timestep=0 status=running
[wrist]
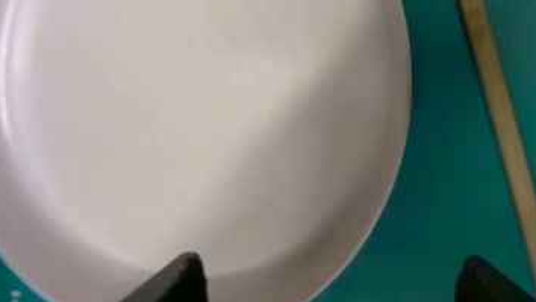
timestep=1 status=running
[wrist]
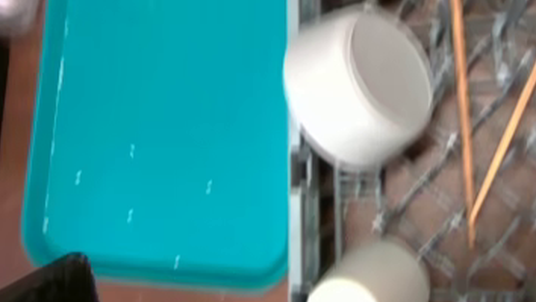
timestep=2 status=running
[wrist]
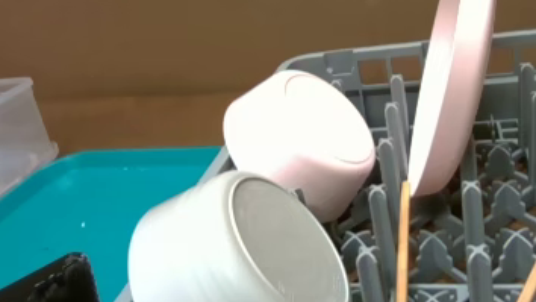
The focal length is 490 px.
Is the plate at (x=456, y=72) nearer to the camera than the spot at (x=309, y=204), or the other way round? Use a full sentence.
Between the spot at (x=309, y=204) and the plate at (x=456, y=72), the one closer to the camera is the plate at (x=456, y=72).
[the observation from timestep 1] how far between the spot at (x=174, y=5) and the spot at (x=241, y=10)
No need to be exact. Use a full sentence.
The straight-line distance between the spot at (x=174, y=5) and the spot at (x=241, y=10) is 8 cm.
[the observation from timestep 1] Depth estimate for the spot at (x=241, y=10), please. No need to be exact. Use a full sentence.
The camera is separated from the spot at (x=241, y=10) by 49 cm.
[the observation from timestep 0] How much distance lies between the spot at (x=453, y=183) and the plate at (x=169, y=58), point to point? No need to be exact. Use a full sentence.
The distance of the spot at (x=453, y=183) from the plate at (x=169, y=58) is about 12 cm.
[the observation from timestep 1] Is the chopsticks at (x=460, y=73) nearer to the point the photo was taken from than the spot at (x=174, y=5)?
yep
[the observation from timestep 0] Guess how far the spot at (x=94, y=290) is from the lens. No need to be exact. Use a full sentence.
The photo places the spot at (x=94, y=290) at a depth of 21 cm.
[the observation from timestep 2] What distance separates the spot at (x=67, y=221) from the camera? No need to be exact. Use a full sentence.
The camera sees the spot at (x=67, y=221) at a depth of 51 cm.
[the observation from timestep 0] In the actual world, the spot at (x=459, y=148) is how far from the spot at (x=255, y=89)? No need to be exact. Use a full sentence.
The estimated distance from the spot at (x=255, y=89) to the spot at (x=459, y=148) is 8 cm.
